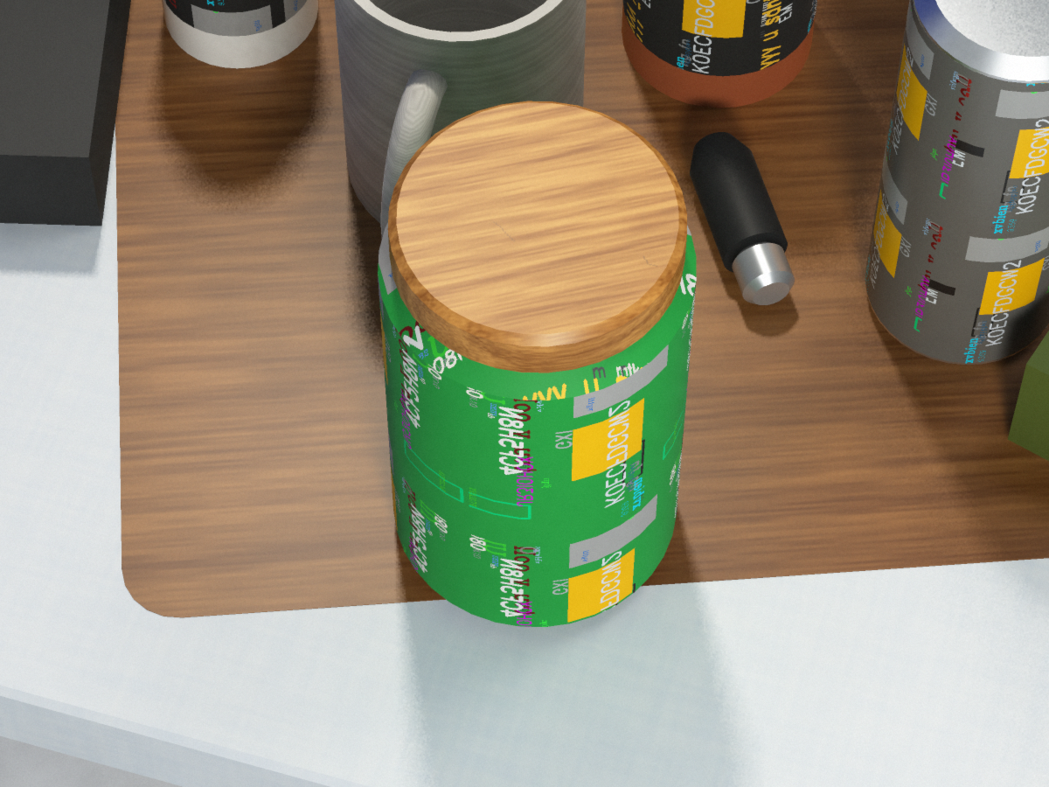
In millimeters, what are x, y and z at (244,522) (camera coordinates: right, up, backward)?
(-74, -34, -849)

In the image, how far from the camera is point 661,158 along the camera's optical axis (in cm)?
74.4

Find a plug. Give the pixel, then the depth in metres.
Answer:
(741, 218), 0.879 metres

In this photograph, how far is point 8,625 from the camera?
2.731ft

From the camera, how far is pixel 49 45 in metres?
0.892

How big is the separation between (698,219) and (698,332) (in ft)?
0.125

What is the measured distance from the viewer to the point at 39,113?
0.879 metres

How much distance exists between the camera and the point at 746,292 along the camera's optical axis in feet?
2.870

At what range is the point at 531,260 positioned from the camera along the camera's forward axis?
72.8 centimetres

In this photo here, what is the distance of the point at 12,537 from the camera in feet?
2.777

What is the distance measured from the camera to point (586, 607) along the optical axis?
0.821 metres

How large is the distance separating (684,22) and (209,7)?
13.4cm

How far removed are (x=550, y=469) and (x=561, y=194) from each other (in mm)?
67

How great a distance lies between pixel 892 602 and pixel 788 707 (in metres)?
0.042

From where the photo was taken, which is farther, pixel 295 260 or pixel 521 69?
pixel 295 260

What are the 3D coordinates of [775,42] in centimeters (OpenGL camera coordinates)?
(7.1, 9.9, -90.2)

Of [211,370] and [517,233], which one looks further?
[211,370]

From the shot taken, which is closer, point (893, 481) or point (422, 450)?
point (422, 450)
